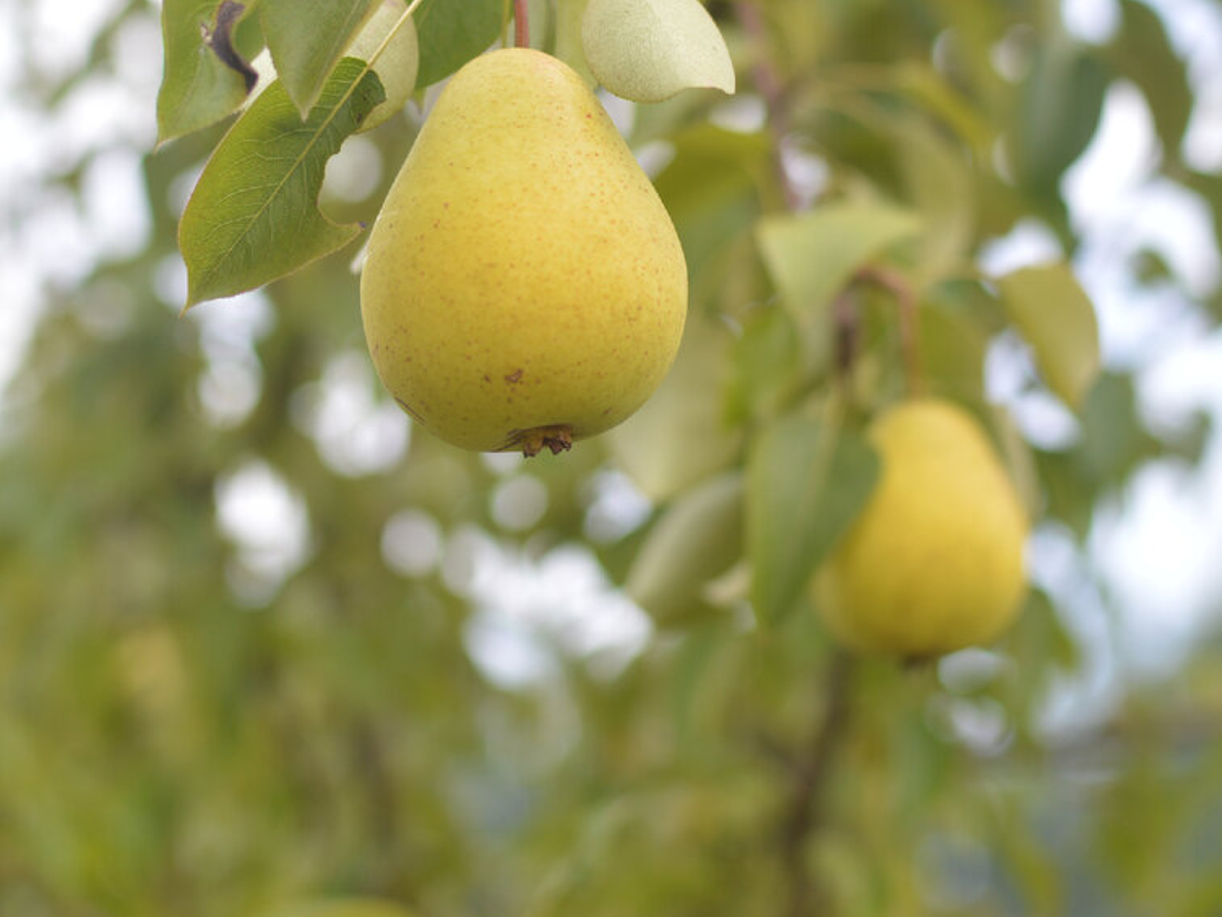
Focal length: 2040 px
**Question:** What's the depth to the yellow pear at [520, 263]?
**Answer:** 41.6 cm

**Question:** I'd like to know the distance between the yellow pear at [520, 263] and the spot at [257, 228].
**Answer:** 5.7 cm

**Question:** what depth is the spot at [464, 257] at
**Answer:** 41.8 cm

**Question:** Depth estimate for the spot at [494, 275], please.
**Answer:** 41.5 cm

**Question:** From the camera's point of view, is the spot at [229, 215] more than 20 cm away?
**Answer:** yep

**Question:** Checking: how far is the spot at [257, 228] from my camera right now?
**Answer:** 42.7 cm

**Question:** How much is the distance from the spot at [494, 275] to the spot at [229, 215]?
**Answer:** 5.7 cm

